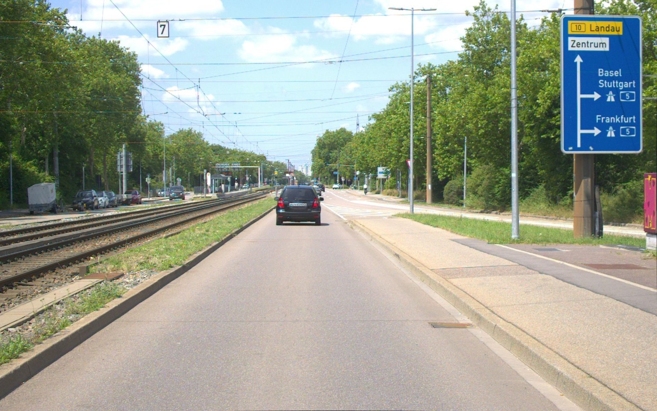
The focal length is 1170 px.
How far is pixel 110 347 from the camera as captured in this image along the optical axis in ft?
35.5

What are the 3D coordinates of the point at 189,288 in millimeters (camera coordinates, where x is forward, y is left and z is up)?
(17205, 2015, -1275)

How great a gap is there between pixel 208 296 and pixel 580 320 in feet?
19.8

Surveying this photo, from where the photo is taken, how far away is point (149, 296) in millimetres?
15283

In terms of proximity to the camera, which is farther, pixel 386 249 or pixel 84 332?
pixel 386 249

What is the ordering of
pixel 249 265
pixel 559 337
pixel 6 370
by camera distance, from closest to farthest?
pixel 6 370
pixel 559 337
pixel 249 265

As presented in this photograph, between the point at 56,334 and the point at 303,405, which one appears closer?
the point at 303,405

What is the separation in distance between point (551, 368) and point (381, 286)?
28.0 ft

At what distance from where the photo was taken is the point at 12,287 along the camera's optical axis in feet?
56.7

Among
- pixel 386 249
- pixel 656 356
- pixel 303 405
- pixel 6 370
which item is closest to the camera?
pixel 303 405

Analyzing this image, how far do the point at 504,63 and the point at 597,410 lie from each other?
239 ft

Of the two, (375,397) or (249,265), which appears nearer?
(375,397)

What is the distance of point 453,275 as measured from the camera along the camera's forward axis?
59.1ft

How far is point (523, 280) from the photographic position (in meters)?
16.5

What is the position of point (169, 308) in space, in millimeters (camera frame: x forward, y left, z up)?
(14358, 1917, -1305)

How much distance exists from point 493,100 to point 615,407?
68.3 m

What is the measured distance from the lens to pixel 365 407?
8078 mm

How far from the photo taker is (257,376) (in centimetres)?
932

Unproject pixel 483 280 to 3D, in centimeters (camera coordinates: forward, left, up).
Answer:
(1684, -226, -113)

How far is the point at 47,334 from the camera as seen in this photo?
34.9ft

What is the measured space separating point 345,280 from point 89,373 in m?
9.73

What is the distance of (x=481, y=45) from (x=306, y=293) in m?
62.0

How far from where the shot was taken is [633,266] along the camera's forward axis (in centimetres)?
1866
